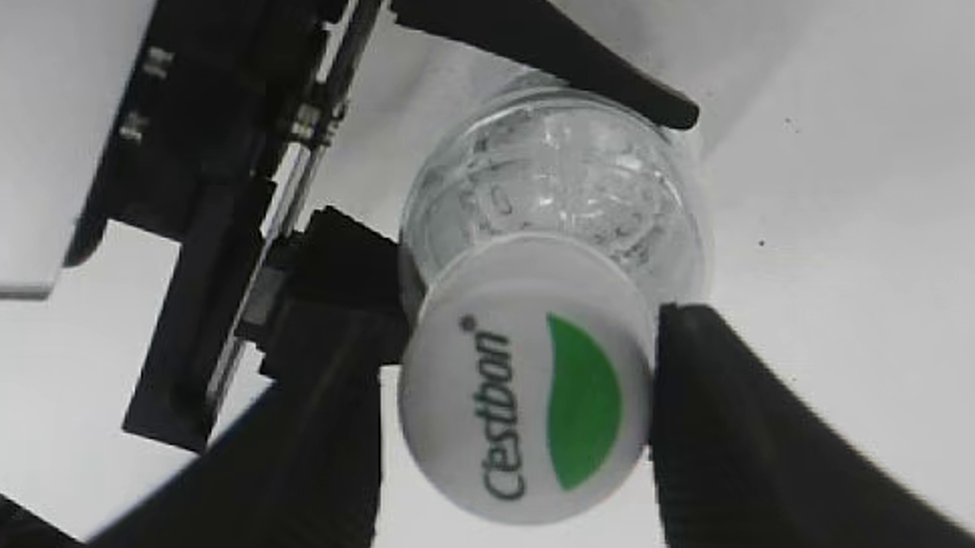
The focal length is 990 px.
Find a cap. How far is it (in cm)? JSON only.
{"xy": [528, 407], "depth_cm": 11.3}
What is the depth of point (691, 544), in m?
0.102
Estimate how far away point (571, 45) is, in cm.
19.7
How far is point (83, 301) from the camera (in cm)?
31.4
